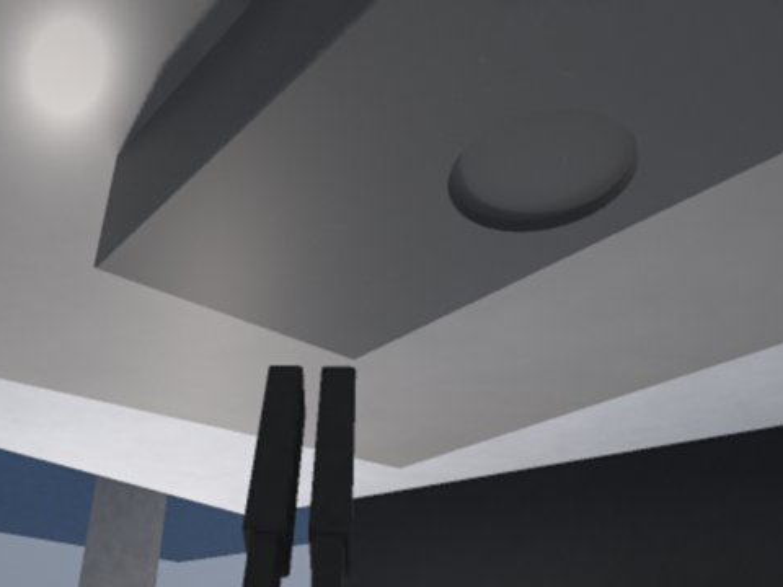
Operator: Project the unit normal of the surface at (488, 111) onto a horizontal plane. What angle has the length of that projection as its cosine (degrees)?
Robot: 90
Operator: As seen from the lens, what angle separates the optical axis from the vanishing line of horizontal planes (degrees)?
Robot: 30
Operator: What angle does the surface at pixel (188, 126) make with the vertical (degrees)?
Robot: 0
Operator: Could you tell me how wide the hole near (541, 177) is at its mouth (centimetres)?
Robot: 4.3
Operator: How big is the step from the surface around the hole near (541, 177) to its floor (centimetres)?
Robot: 0.4
